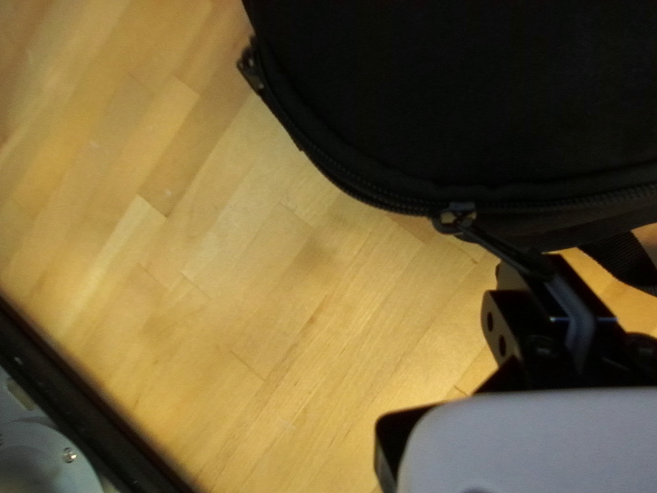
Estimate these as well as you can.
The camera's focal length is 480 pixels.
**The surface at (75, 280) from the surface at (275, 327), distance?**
Approximately 14.6 cm.

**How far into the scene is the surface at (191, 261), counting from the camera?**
That's 30.2 cm.

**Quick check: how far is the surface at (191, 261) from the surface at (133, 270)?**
roughly 4.2 cm

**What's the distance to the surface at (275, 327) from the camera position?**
28.4 cm or so.

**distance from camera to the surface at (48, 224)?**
About 33.6 cm from the camera.

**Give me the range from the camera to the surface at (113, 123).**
Maybe 32.5 cm.

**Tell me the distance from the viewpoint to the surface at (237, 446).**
Approximately 28.6 cm.

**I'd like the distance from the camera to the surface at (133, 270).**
Roughly 31.4 cm from the viewpoint.

